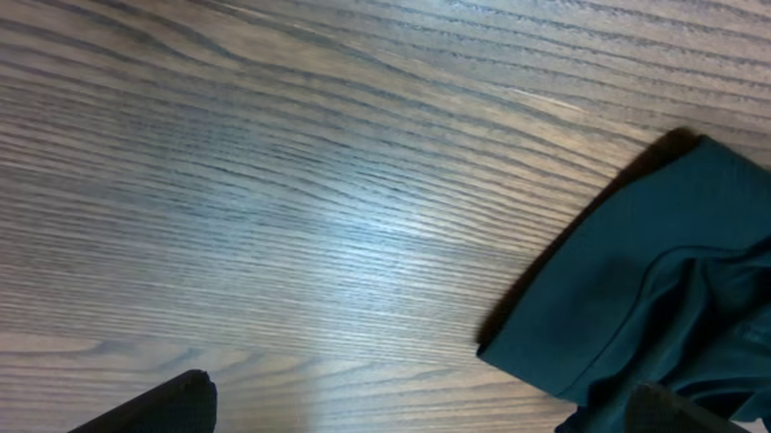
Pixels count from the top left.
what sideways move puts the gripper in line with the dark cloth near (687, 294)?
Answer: right 5.4 inches
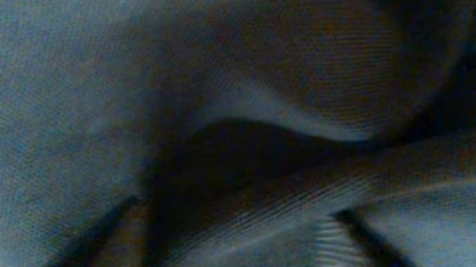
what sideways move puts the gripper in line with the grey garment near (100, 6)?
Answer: left 1.0 inches
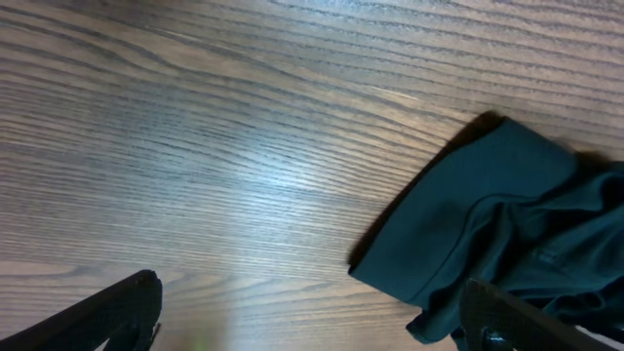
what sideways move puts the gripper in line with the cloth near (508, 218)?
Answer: right 5.4 inches
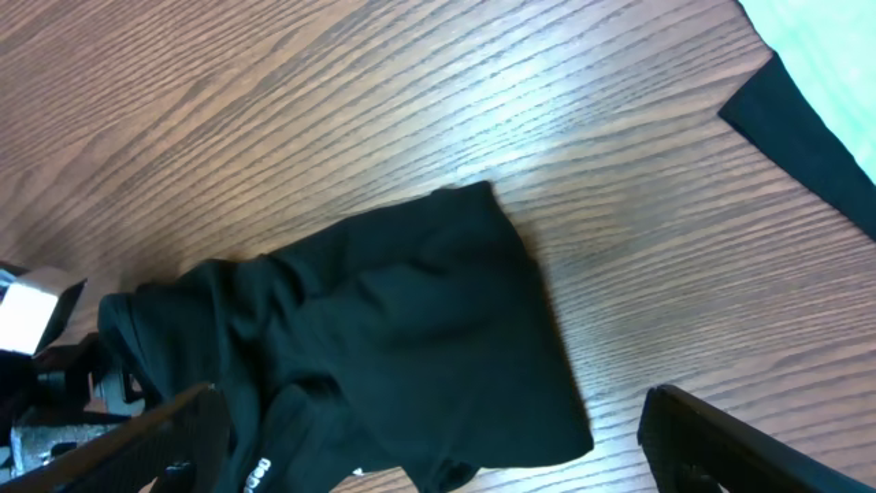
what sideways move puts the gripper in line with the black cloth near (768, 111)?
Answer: right 6.8 inches
